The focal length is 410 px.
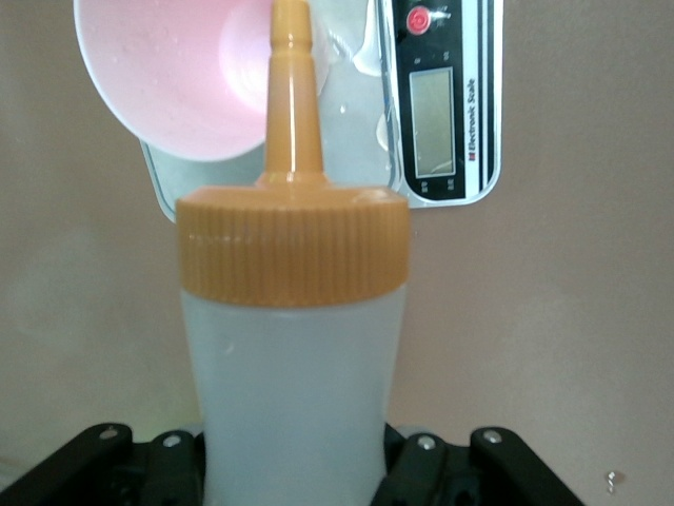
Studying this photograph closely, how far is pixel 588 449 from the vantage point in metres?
0.306

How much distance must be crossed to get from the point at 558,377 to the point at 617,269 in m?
0.088

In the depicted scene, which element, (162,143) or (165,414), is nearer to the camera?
(162,143)

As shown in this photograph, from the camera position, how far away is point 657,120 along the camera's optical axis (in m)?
0.216

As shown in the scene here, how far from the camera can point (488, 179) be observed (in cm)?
22.5

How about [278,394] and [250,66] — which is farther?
[250,66]

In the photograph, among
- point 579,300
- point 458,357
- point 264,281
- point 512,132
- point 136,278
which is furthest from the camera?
point 136,278

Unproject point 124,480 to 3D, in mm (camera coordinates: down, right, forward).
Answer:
(54, -51, 97)

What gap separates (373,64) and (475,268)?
0.142m

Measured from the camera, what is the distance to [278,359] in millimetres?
77

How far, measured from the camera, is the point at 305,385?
79mm

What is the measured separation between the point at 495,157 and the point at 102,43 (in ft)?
0.609

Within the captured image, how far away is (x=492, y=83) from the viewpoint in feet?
0.678

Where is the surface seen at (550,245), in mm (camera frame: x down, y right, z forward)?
(-6, 131, 252)

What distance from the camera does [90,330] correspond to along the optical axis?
35.3cm

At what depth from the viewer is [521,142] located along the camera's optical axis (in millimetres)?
232

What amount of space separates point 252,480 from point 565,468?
1.062 ft

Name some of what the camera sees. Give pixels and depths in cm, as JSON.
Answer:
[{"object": "sauce bottle", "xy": [291, 357], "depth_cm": 7.7}, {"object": "orange nozzle", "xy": [289, 90], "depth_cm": 16.3}, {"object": "cup", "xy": [190, 79], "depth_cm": 17.4}]
